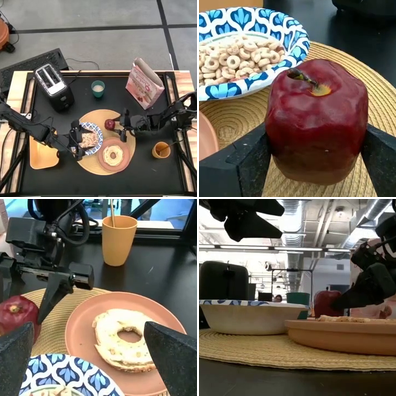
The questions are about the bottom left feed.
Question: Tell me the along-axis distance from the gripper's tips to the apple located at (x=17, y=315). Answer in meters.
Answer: 0.12

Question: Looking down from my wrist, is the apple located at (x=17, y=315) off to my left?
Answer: yep

